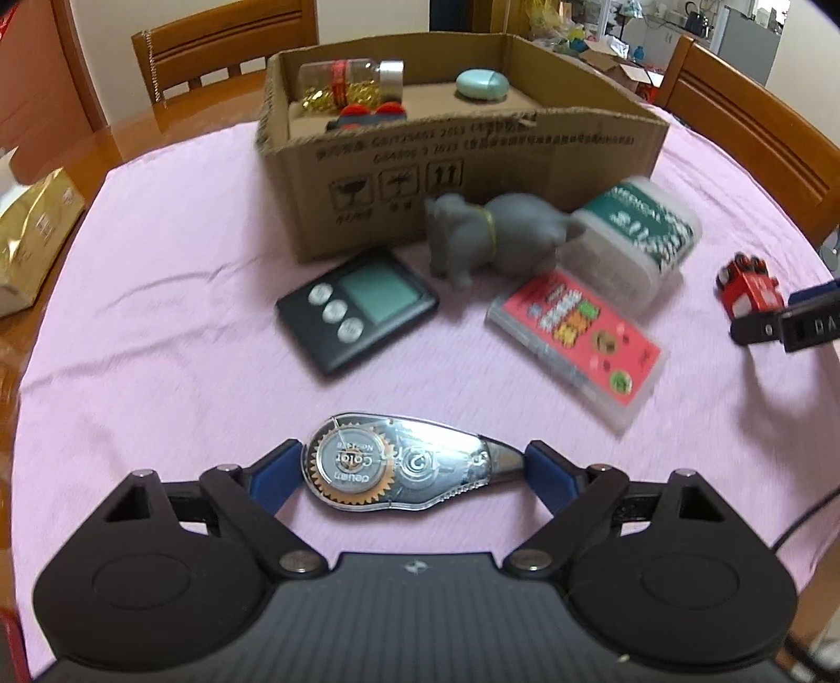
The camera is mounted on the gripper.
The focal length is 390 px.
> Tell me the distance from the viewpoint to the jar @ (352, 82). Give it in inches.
10.9 in.
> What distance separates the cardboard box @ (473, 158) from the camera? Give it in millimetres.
That's 183 mm.
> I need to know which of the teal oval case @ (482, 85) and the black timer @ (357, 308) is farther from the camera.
The teal oval case, by depth.
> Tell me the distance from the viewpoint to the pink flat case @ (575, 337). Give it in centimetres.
That's 17.7 cm.
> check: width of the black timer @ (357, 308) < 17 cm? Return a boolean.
true
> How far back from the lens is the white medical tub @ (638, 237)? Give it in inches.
The camera is 6.8 in from the white medical tub @ (638, 237).
